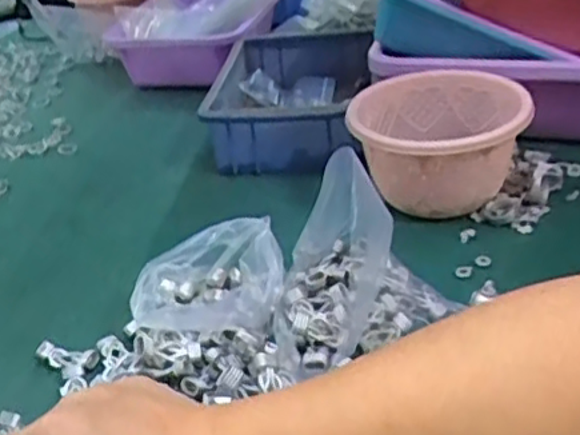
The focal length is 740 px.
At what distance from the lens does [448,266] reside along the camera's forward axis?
0.573m

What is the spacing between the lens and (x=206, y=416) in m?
0.321

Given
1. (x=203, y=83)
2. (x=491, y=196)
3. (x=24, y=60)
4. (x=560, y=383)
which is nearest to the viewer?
(x=560, y=383)

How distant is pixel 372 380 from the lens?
0.980 feet

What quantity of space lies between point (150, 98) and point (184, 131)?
6.09 inches

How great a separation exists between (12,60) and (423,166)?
0.843 metres

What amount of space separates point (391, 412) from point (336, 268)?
10.00 inches

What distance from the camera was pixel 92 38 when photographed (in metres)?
1.111

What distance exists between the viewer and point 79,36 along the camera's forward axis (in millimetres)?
1119

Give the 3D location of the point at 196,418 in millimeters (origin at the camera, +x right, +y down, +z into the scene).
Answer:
(-41, 87, 322)

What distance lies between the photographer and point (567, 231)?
23.46 inches

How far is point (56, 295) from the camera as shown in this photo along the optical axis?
623 mm

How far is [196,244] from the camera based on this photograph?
54.0 cm

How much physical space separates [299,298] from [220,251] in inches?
3.00

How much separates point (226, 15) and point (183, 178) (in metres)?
0.429

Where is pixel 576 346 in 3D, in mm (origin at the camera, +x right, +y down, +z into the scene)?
(99, 45, 260)

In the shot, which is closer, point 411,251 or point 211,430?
point 211,430

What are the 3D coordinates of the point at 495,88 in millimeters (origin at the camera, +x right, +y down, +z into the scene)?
(176, -110, 641)

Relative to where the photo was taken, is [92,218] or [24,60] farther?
[24,60]

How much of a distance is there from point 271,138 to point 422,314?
28.1 centimetres

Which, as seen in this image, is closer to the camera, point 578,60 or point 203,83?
point 578,60

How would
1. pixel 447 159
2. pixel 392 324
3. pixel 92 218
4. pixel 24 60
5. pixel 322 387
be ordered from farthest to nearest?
1. pixel 24 60
2. pixel 92 218
3. pixel 447 159
4. pixel 392 324
5. pixel 322 387

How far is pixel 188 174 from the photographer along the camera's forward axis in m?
0.783
